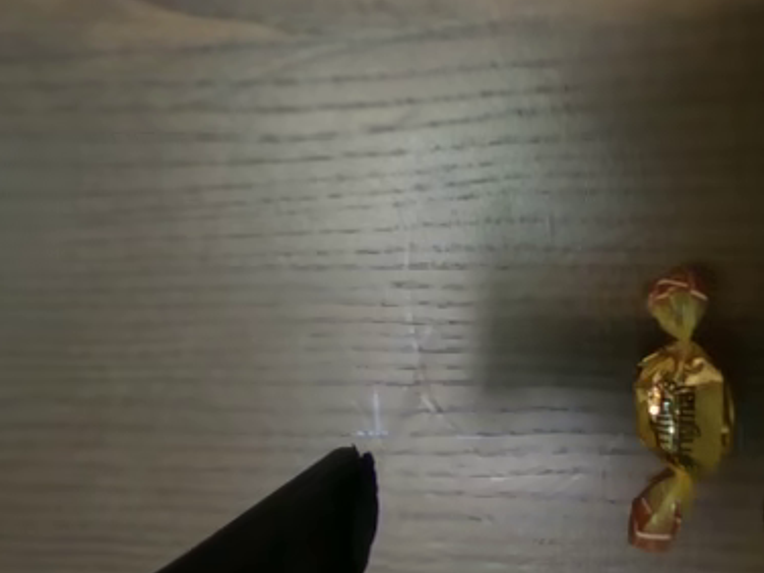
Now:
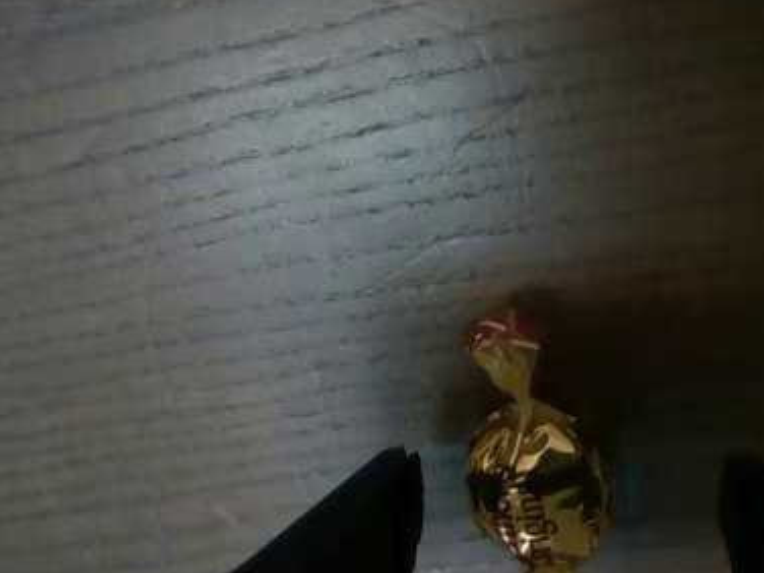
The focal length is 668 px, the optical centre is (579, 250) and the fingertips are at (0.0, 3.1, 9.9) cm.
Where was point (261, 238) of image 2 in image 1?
[505, 199]
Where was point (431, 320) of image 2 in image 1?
[617, 276]
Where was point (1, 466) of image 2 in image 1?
[273, 341]
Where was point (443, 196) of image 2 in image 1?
[643, 188]
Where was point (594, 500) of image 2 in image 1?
[726, 419]
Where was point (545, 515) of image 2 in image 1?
[694, 421]
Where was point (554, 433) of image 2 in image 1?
[706, 364]
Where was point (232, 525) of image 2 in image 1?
[431, 413]
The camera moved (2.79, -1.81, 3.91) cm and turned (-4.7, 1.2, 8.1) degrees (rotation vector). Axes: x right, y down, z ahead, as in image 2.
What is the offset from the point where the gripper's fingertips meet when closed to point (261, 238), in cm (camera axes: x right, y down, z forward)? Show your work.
Same point in image 1: (505, 199)
Lens distortion: small
Without the rotation = (505, 199) rotated by (4.7, -1.2, -8.1) degrees = (480, 155)
Disparity in x = 480 - 261 = 219 px
Pixels from centre = 480 - 579 = -99 px
Depth = (focal length * move right - pixels from centre * move ahead) / disparity = (668 * 2.79 - (-99) * 3.91) / 219 = (1863.72 - (-387.09)) / 219 = 2250.81 / 219 = 10.3 cm
Right of the camera = (x - centre x) * depth / focal length = (261 - 579) * 10.3 / 668 = -4.9 cm
Down from the camera = (y - centre y) * depth / focal length = (238 - 250) * 10.3 / 668 = -0.2 cm
Offset = (right, down, depth) - fingertips = (-4.9, -0.2, 10.3) - (0.0, 3.1, 9.9) = (-4.9, -3.3, 0.4) cm
Between the fingers? no
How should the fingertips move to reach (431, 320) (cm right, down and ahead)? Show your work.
Same point in image 1: (617, 276)
Lens distortion: small
Without the rotation = (617, 276) rotated by (4.7, -1.2, -8.1) degrees = (602, 217)
Disparity in x = 602 - 431 = 171 px
Pixels from centre = 602 - 579 = 23 px
Depth = (focal length * move right - pixels from centre * move ahead) / disparity = (668 * 2.79 - 23 * 3.91) / 171 = (1863.72 - 89.93) / 171 = 1773.79 / 171 = 10.4 cm
Right of the camera = (x - centre x) * depth / focal length = (431 - 579) * 10.4 / 668 = -2.3 cm
Down from the camera = (y - centre y) * depth / focal length = (320 - 250) * 10.4 / 668 = 1.1 cm
Offset = (right, down, depth) - fingertips = (-2.3, 1.1, 10.4) - (0.0, 3.1, 9.9) = (-2.3, -2.0, 0.5) cm
Between the fingers? maybe
